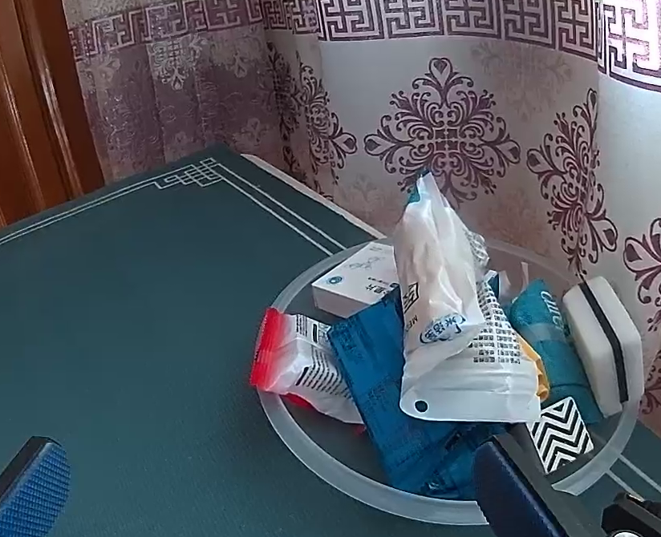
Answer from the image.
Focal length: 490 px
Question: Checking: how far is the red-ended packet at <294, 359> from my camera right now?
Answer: 245 millimeters

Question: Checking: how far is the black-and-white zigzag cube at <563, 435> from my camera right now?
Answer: 210 millimeters

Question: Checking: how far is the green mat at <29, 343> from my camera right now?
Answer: 335 millimeters

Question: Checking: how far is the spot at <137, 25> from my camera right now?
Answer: 502 millimeters

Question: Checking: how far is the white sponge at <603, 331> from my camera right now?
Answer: 213 millimeters

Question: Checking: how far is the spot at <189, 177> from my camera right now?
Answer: 568 millimeters

